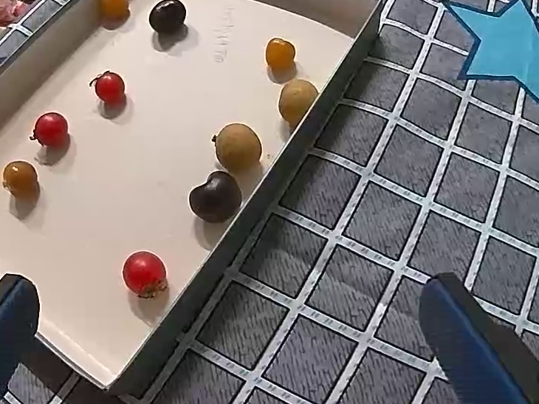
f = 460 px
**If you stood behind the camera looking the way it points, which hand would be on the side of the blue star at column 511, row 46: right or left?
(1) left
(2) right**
2

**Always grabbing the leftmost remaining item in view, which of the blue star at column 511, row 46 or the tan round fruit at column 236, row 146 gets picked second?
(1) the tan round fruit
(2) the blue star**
2

